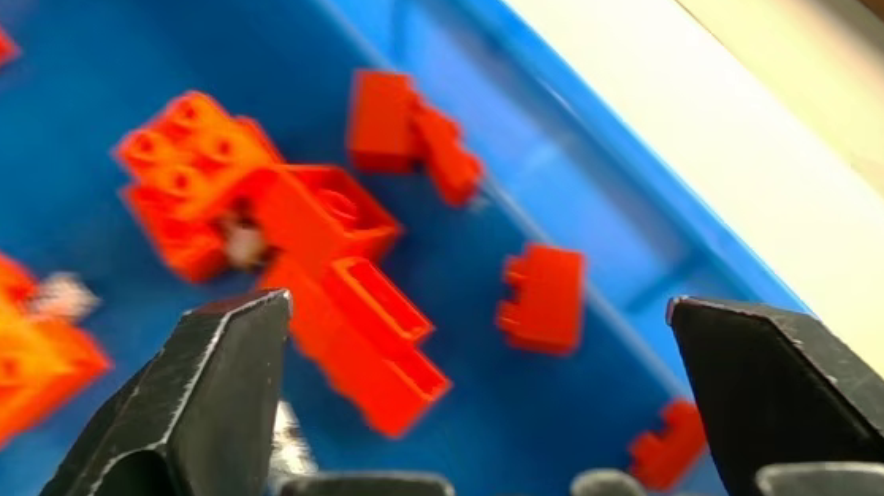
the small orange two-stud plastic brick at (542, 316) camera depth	6.9 inches.
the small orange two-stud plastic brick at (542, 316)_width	0.8 inches.
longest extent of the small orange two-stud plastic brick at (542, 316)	1.2 inches.
